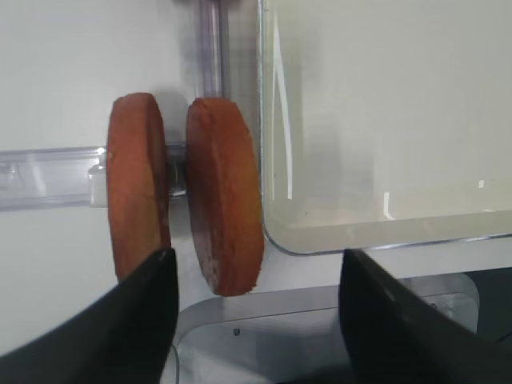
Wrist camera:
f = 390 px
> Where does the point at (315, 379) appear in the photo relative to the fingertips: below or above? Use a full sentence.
The point at (315, 379) appears below the fingertips in the photo.
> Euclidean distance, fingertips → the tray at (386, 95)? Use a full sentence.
Distance from the claw tips to the tray at (386, 95) is estimated at 176mm.
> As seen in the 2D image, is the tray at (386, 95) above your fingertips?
Yes.
